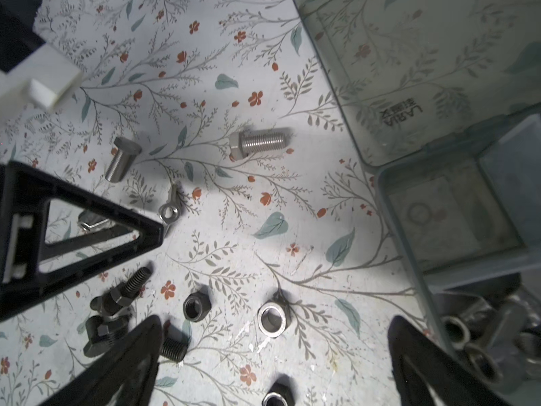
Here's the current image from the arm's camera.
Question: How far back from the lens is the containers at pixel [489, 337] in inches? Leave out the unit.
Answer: 4.4

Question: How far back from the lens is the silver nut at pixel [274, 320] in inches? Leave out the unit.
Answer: 7.2

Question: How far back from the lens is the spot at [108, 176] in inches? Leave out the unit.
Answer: 10.5

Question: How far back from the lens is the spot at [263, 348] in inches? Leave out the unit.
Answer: 7.4

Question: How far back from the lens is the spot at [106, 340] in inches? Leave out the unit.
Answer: 8.9

